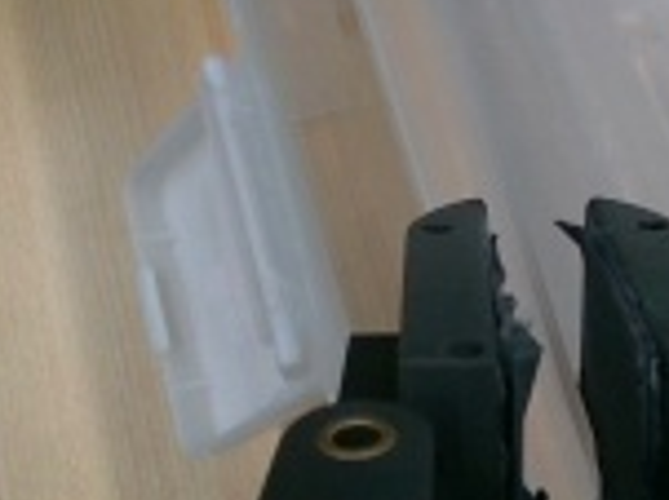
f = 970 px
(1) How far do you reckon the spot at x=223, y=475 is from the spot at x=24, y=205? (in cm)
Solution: About 10 centimeters apart.
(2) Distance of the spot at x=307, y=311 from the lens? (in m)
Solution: Approximately 0.17 meters.
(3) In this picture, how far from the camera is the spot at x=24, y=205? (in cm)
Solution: Roughly 29 centimeters from the viewpoint.
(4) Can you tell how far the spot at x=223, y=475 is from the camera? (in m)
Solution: The camera is 0.26 meters from the spot at x=223, y=475.
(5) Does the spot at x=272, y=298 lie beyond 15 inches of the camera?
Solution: No.
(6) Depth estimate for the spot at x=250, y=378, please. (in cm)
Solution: Looks like 19 centimeters.
